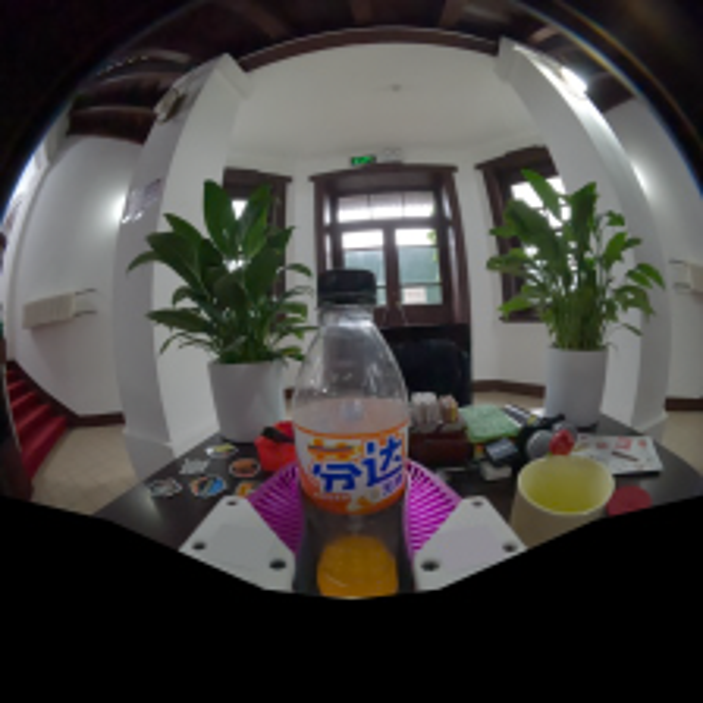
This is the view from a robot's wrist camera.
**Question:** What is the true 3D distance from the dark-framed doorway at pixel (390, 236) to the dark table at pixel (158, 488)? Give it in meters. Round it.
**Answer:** 3.5 metres

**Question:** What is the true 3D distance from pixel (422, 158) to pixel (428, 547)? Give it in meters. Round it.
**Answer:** 3.8 metres

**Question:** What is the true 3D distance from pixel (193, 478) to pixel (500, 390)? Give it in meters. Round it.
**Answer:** 3.3 metres

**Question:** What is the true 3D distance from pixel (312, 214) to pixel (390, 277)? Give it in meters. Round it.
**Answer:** 1.3 metres

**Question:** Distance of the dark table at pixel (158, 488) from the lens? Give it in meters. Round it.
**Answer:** 0.3 metres

